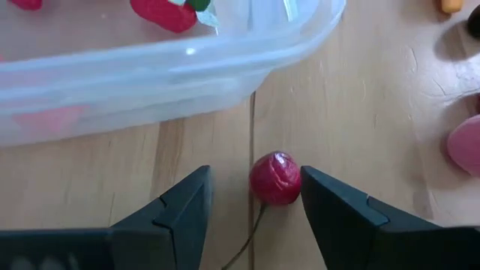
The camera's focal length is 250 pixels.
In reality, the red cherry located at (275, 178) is 2 centimeters wide.
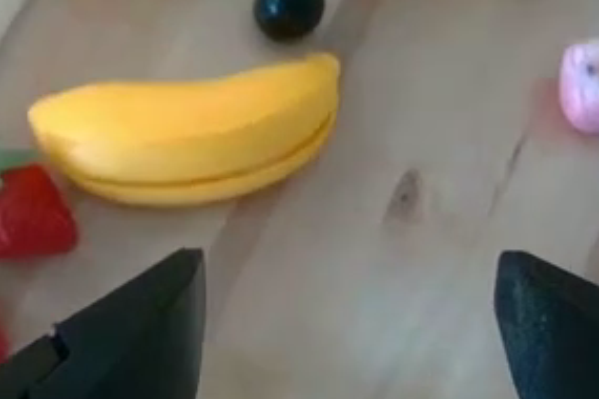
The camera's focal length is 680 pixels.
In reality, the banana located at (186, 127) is 4 centimeters wide.
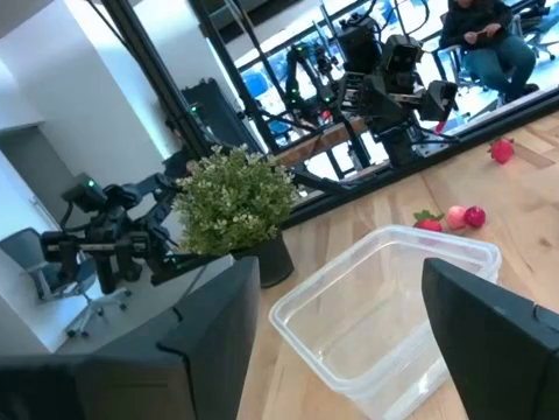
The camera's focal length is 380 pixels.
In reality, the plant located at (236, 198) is 16 centimeters wide.
